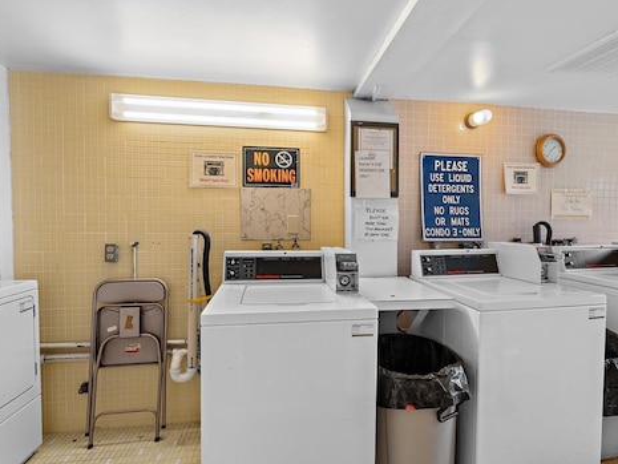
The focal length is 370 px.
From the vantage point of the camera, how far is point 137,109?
262cm

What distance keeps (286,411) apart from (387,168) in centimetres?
180

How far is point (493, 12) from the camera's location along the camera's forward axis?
174 centimetres

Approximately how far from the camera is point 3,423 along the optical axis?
214 cm

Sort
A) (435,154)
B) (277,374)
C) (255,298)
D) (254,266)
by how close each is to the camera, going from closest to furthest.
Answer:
(277,374) → (255,298) → (254,266) → (435,154)

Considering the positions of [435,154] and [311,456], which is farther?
[435,154]

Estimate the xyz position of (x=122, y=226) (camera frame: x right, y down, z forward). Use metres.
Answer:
(-1.29, -0.03, 2.68)

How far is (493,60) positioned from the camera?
2239mm

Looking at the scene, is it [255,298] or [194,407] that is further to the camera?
[194,407]

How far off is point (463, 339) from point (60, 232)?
2670mm

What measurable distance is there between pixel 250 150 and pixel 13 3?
1.40m

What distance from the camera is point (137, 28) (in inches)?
79.9

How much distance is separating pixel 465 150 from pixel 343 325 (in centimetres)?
205

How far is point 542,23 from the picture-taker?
1824 millimetres

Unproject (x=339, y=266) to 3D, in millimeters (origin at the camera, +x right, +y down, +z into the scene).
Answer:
(176, 194, 2074)

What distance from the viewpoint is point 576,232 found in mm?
3133

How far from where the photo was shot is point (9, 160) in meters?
2.61

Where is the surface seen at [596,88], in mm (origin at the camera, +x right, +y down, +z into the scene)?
(2120, -1057, 2641)

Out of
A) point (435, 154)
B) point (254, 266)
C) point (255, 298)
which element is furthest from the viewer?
point (435, 154)

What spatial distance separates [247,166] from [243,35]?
3.02 ft

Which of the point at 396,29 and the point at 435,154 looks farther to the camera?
the point at 435,154

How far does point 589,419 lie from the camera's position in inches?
74.1

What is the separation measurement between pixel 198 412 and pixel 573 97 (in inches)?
147
